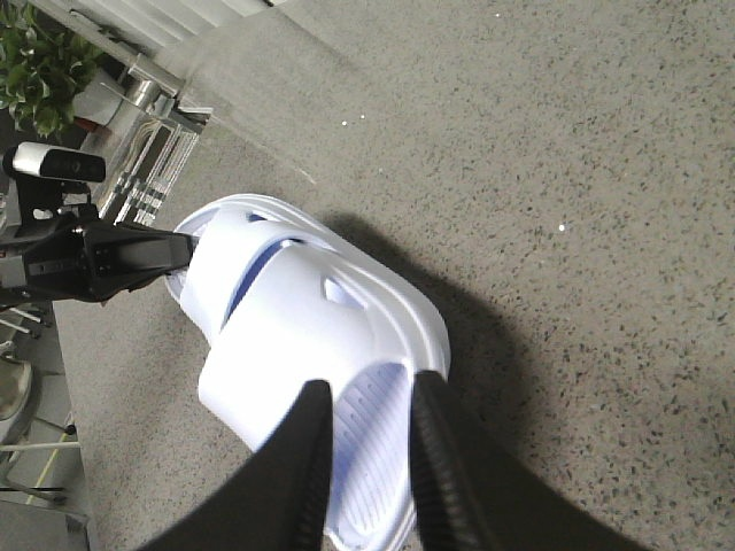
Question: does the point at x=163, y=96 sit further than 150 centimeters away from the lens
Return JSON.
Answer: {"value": false}

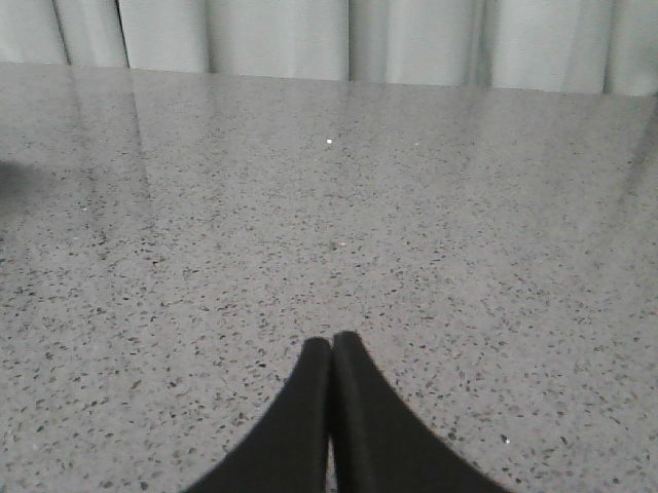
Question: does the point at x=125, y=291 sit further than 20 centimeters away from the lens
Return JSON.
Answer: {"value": true}

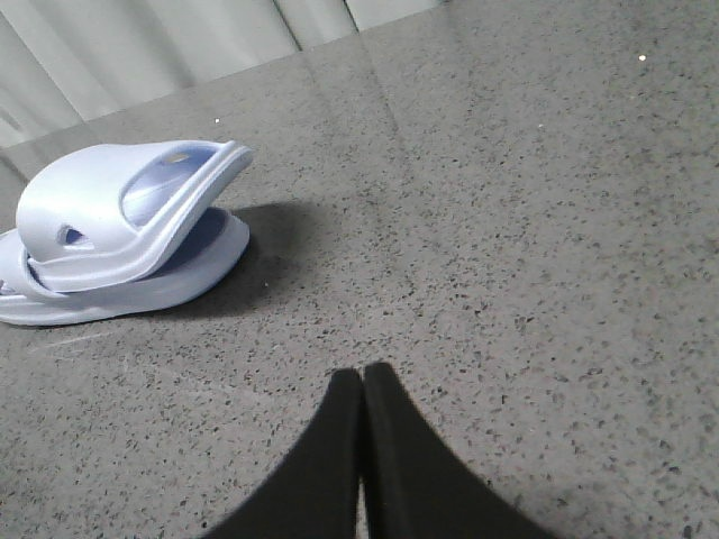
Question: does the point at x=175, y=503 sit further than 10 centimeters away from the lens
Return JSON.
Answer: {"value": true}

